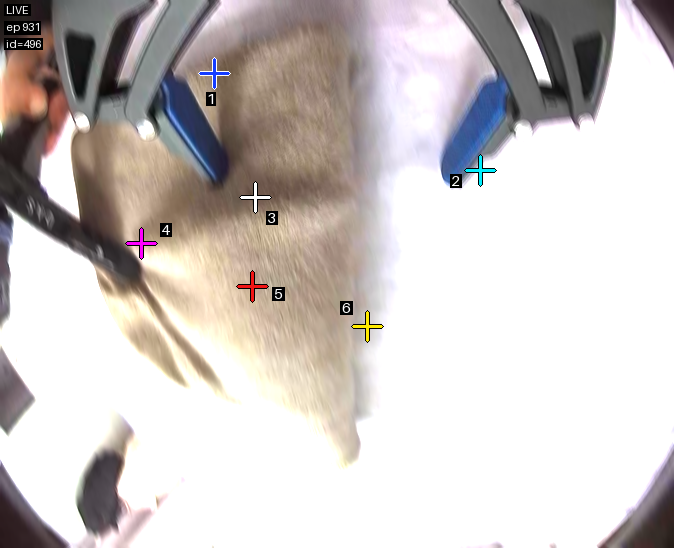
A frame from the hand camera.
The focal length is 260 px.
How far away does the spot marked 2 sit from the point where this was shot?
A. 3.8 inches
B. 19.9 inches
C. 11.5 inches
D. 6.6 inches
A. 3.8 inches
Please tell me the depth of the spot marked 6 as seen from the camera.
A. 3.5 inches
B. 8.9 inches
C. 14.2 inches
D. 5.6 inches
D. 5.6 inches
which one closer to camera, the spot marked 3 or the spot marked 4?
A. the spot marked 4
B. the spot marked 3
B. the spot marked 3
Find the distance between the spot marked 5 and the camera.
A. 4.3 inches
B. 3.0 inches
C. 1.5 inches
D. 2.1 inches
A. 4.3 inches
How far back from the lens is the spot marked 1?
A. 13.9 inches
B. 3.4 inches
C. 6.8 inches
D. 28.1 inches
B. 3.4 inches
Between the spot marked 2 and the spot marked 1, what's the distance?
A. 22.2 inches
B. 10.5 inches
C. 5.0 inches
C. 5.0 inches
